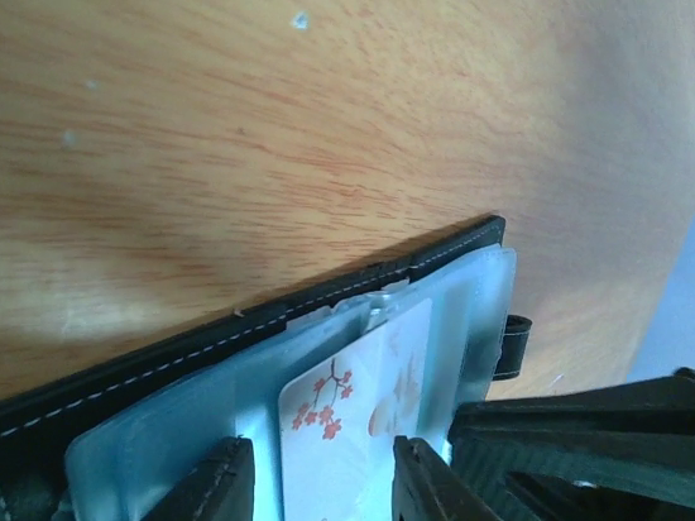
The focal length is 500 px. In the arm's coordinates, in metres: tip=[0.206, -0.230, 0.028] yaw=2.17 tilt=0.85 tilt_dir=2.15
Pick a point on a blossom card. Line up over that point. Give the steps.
Blossom card: at (355, 419)
Spot straight below the gripper: (282, 437)
Error right in the image ≈ 0.024 m
Error up in the image ≈ -0.011 m (measured parallel to the ground, though from here the point appears above the landing spot)
Image right, in the arm's axes = (cos(yaw), sin(yaw)) = (cos(2.17), sin(2.17)) = (-0.564, 0.826)
Image up, in the arm's axes = (-sin(yaw), cos(yaw)) = (-0.826, -0.564)
Move = error right × image right + error up × image up = 0.024 × (-0.564, 0.826) + (-0.011) × (-0.826, -0.564) = (-0.004, 0.026) m
New position = tip + move = (0.206, -0.230) + (-0.004, 0.026) = (0.202, -0.204) m
Distance to move = √((-0.004)² + 0.026²) = 0.026 m
Lined up before moving (within 0.02 m)? 0.026 ≥ 0.02, so no
